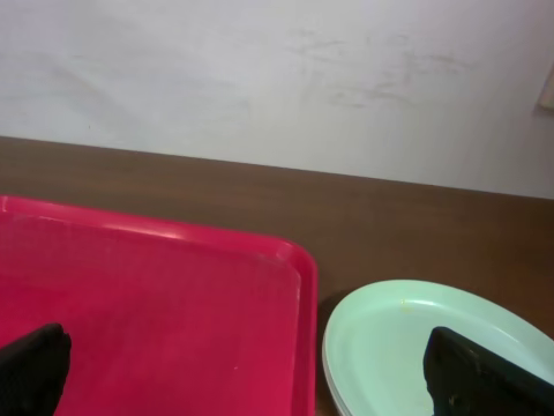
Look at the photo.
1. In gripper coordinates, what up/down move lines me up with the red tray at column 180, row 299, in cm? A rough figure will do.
15 cm down.
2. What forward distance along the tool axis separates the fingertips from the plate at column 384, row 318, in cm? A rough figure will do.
About 19 cm.
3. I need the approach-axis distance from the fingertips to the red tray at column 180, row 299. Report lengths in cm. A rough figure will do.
About 21 cm.
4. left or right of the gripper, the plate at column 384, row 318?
Right.
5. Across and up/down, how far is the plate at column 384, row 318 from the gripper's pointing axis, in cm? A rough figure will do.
12 cm right, 16 cm down.
